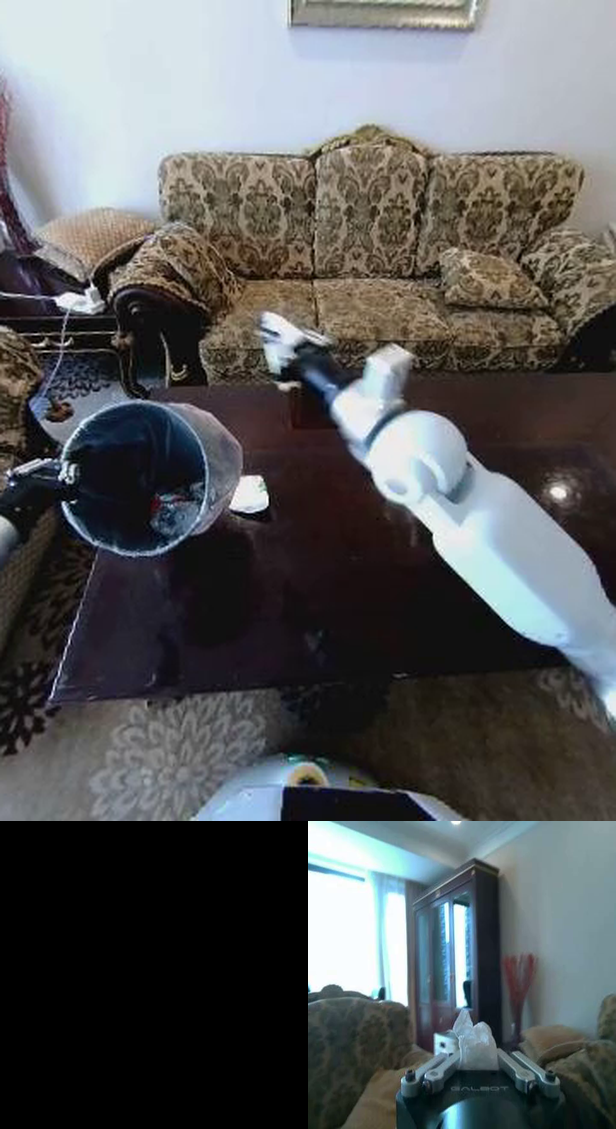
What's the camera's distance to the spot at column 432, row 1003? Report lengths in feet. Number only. 10.4
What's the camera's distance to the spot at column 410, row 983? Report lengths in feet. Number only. 12.0
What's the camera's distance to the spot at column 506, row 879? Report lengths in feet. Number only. 8.5
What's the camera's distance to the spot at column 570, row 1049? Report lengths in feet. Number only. 5.0
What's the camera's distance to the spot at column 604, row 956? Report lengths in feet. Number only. 5.8
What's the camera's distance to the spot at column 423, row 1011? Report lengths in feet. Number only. 11.3
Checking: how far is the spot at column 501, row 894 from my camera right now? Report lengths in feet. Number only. 8.7
